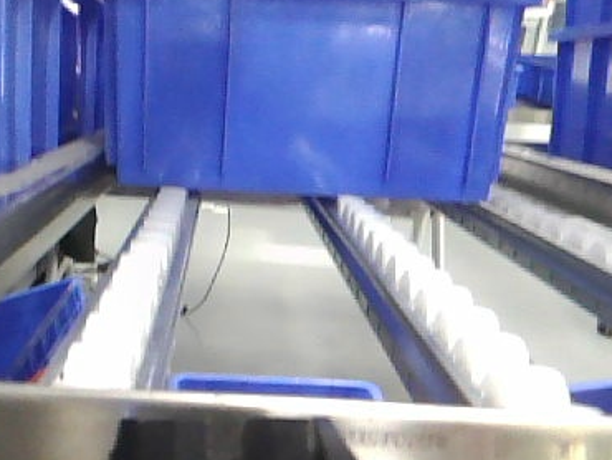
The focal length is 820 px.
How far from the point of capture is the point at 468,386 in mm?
327

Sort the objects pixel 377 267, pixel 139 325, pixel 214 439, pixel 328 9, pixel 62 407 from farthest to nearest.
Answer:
pixel 328 9 > pixel 377 267 > pixel 139 325 > pixel 62 407 > pixel 214 439

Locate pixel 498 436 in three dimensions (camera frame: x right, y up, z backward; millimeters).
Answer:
(49, -53, -218)

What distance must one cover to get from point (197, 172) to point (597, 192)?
0.344m

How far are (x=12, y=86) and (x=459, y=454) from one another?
1.503 feet

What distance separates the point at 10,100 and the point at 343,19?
0.265 meters

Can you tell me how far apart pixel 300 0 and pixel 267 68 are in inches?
2.27

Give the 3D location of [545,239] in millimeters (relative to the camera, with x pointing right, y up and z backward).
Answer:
(174, -7, -627)

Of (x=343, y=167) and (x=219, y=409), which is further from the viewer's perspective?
(x=343, y=167)

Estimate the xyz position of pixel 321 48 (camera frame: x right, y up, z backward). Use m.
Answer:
(0.012, 0.145, -0.664)

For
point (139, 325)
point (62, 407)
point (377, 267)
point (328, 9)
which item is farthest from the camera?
point (328, 9)

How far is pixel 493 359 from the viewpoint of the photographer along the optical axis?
33.6 centimetres

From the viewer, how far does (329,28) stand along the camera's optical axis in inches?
25.95

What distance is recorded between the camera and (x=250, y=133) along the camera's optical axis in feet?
2.227

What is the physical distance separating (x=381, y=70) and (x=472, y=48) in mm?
74

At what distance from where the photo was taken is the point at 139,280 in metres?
0.398

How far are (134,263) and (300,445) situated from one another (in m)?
0.336

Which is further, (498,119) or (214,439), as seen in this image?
(498,119)

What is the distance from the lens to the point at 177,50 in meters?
0.652

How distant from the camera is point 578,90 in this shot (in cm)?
102.2

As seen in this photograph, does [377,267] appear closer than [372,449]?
No

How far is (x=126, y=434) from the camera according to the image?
0.101 meters

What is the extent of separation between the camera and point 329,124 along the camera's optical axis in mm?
684
